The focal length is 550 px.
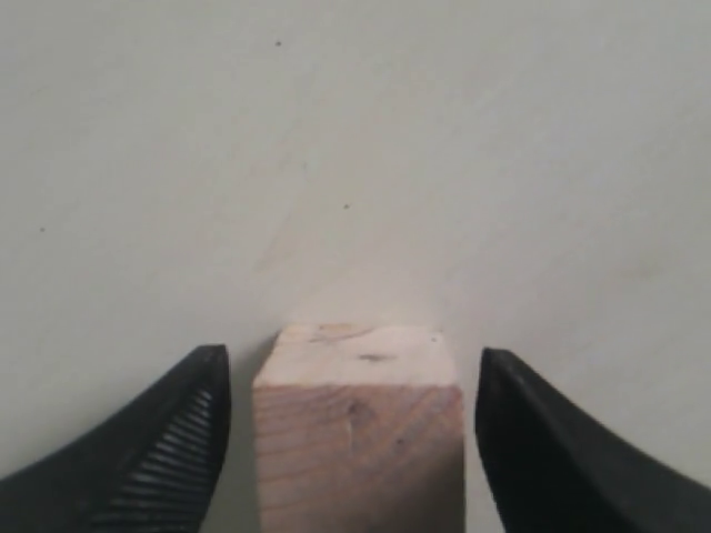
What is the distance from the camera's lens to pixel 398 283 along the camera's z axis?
0.137m

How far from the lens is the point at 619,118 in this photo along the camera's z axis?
0.429 ft

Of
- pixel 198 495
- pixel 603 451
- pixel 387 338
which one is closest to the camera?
pixel 603 451

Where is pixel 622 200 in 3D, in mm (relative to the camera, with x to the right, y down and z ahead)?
(65, -10, 133)

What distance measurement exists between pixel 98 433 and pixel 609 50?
5.15 inches

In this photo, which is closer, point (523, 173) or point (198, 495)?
point (198, 495)

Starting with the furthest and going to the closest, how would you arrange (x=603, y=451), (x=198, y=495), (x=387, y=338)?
(x=387, y=338) → (x=198, y=495) → (x=603, y=451)

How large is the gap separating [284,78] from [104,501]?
0.098 metres

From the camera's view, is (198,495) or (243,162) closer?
(198,495)

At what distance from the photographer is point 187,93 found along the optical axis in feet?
0.437

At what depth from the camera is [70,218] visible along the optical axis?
137 millimetres

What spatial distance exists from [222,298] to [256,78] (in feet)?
0.180

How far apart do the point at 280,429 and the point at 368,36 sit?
0.296 feet

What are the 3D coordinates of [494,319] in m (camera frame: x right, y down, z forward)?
(0.035, 0.019, 0.137)

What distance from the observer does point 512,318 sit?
0.137 metres

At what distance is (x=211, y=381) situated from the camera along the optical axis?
0.104 m

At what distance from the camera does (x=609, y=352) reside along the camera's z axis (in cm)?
13.7

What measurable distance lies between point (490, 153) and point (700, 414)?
84mm

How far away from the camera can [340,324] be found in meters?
0.138

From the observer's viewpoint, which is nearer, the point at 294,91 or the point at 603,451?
the point at 603,451

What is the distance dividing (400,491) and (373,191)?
67 mm

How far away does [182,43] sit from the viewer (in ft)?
0.433

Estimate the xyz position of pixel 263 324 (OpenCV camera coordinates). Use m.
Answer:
(-0.023, 0.021, 0.139)
